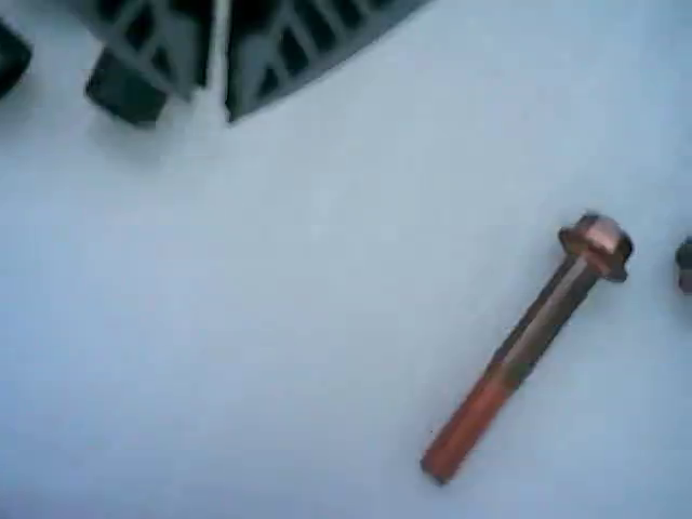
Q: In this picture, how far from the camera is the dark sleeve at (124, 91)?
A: The dark sleeve at (124, 91) sits about 24.8 cm away.
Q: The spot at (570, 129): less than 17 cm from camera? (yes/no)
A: no
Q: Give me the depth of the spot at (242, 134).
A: Depth: 28.5 cm.
